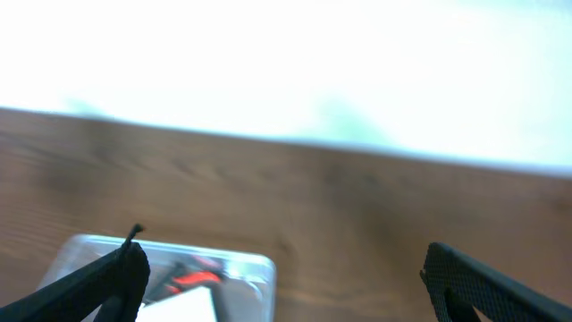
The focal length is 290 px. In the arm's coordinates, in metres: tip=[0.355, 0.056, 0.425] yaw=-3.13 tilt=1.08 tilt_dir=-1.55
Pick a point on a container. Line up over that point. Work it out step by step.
Container: pixel (248, 286)
Where the gripper would land: below the image
Offset right in the image ≈ -0.064 m
Offset up in the image ≈ 0.096 m
Image right, in the arm's axes = (cos(yaw), sin(yaw)) = (cos(-3.13), sin(-3.13)) = (-1.000, -0.012)
Image up, in the arm's axes = (-sin(yaw), cos(yaw)) = (0.012, -1.000)
Move = offset right × image right + offset up × image up = -0.064 × (-1.000, -0.012) + 0.096 × (0.012, -1.000) = (0.065, -0.095) m
New position = tip + move = (0.355, 0.056) + (0.065, -0.095) = (0.420, -0.039) m
Distance to move = √(0.065² + (-0.095)²) = 0.115 m
Already lined up (within 0.02 m)? 0.115 ≥ 0.02, so no
